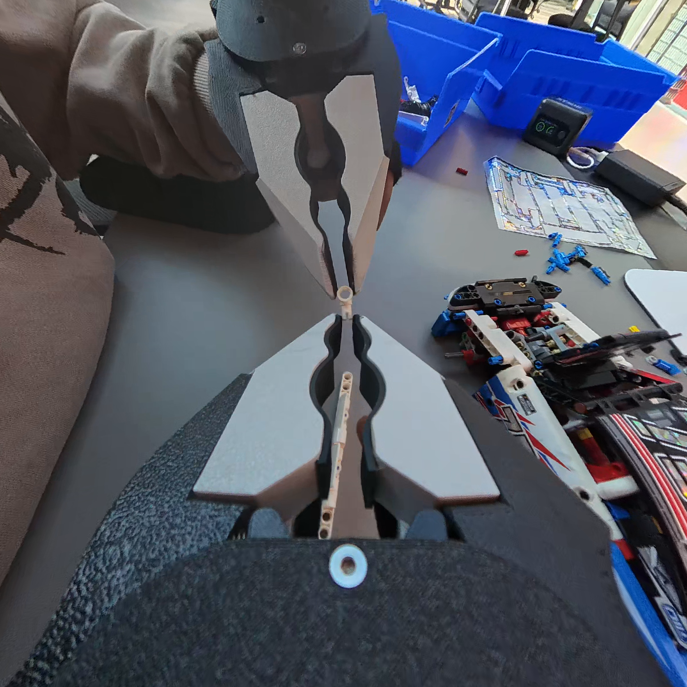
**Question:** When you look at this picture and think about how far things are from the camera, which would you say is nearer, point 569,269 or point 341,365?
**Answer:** point 341,365

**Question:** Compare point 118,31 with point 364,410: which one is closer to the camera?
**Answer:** point 364,410

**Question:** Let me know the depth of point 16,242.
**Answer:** about 17.8 centimeters

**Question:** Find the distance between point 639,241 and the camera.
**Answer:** about 39.2 centimeters

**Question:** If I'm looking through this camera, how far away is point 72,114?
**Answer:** about 26.0 centimeters

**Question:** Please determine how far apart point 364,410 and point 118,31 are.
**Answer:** about 35.0 centimeters

